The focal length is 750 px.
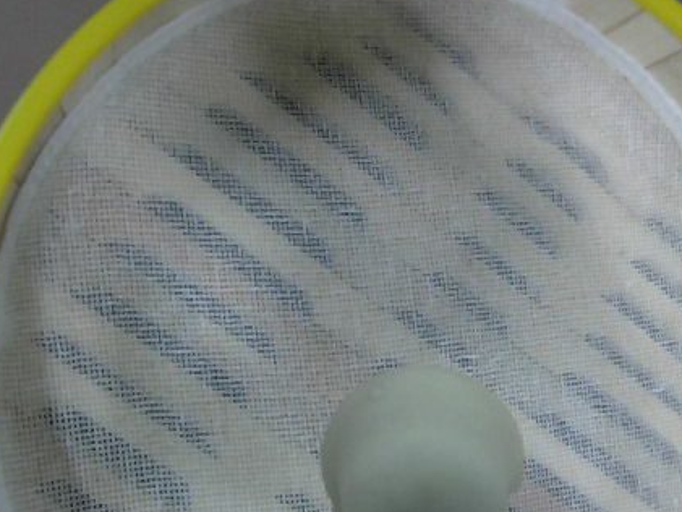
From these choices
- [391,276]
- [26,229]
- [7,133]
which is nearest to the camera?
[7,133]

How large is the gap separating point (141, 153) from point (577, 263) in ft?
0.436

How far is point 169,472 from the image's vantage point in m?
0.193

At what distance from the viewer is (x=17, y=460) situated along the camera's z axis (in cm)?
17.9

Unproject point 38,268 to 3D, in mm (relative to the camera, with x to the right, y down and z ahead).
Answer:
(-77, 3, 191)

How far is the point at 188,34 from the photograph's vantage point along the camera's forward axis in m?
0.202

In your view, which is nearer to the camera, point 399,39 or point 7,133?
point 7,133

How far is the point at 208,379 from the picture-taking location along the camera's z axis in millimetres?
201

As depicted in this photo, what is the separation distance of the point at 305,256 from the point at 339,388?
0.038 metres

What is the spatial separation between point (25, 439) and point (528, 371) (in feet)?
0.463

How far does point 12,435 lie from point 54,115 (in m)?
0.078

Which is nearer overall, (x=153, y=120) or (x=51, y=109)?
(x=51, y=109)

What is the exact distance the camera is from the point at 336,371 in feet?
0.688

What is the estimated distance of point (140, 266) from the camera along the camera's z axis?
0.659 feet

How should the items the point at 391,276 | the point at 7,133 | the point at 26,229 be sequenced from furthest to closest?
the point at 391,276 > the point at 26,229 > the point at 7,133

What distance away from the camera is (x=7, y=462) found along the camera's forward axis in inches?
6.97

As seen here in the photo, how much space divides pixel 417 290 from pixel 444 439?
8.2cm

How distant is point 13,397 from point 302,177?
95mm

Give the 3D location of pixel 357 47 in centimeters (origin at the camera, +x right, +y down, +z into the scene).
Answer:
(0.5, -6.0, 21.9)

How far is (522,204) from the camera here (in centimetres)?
22.9

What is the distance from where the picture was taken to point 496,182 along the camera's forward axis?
0.228m

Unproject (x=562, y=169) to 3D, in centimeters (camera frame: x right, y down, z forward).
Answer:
(6.9, -2.7, 23.2)

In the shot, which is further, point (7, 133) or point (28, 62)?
point (28, 62)
